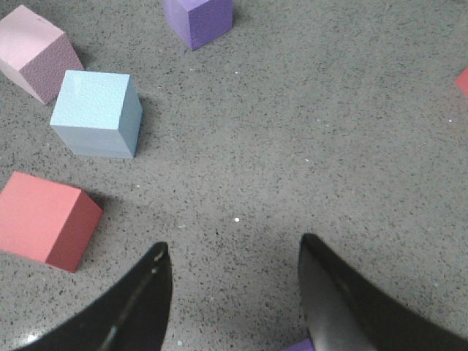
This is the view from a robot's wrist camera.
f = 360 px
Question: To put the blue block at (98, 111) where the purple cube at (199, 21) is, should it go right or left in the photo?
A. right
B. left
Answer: A

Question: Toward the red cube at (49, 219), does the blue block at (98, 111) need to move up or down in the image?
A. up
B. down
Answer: B

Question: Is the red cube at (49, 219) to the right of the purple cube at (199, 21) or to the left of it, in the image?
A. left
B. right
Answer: A

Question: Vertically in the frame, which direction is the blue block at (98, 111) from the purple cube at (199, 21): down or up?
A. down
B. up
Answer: A

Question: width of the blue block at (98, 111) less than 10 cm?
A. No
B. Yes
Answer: B

